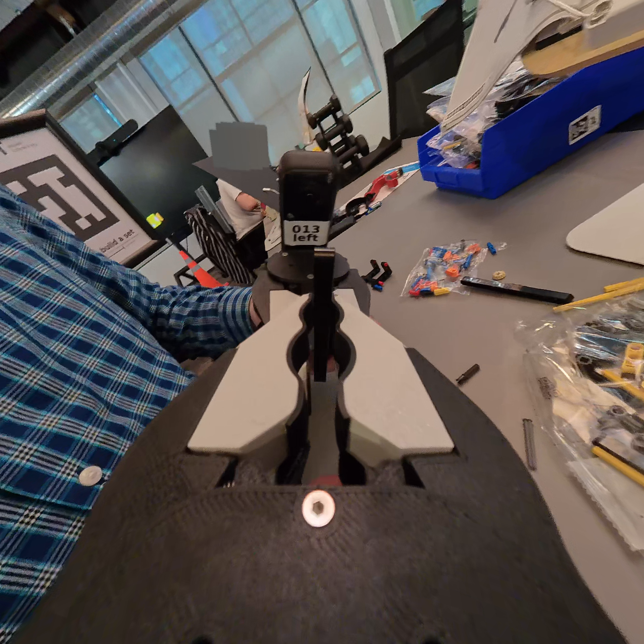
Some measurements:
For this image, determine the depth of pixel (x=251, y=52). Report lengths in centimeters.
It's 392.1 cm away.
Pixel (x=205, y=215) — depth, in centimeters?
That's 216.5 cm.
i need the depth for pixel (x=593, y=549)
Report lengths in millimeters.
Approximately 137 mm.
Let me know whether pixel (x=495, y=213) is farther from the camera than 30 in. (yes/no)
no
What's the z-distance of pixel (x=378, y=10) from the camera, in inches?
The depth is 150.9 in.
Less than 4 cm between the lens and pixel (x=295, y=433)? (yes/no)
no
